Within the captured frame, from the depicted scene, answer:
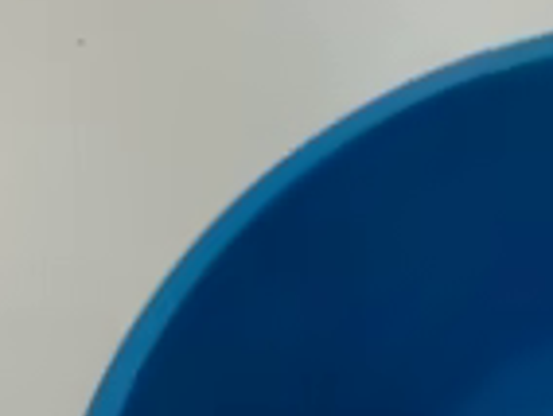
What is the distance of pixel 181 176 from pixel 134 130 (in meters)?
0.034

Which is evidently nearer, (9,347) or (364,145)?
(364,145)

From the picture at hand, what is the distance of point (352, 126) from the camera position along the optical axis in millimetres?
212

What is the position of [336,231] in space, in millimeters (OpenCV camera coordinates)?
(11, 4, 217)

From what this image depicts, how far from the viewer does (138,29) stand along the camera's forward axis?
0.444 m

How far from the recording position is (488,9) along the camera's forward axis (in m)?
0.379

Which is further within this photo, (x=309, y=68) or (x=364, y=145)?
(x=309, y=68)

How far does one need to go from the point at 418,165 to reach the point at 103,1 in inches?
10.75

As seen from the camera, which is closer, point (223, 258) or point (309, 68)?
point (223, 258)

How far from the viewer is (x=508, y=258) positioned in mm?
235

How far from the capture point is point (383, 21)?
15.56 inches

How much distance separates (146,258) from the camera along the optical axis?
1.198ft

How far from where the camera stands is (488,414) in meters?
0.248

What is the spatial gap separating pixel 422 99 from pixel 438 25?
180 millimetres

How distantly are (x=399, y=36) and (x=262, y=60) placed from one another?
0.162 feet

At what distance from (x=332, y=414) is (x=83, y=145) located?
20.7cm

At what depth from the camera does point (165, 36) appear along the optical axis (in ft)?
1.426

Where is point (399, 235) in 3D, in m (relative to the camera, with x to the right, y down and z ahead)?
(0.023, 0.005, 0.225)

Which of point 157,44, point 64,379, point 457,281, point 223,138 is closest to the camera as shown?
point 457,281

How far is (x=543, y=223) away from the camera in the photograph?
0.231 metres

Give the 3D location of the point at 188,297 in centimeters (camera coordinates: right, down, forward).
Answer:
(-1.4, 1.5, 19.7)

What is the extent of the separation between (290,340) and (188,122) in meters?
0.191

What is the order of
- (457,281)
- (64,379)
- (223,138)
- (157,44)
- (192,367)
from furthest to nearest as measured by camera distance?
(157,44), (223,138), (64,379), (457,281), (192,367)
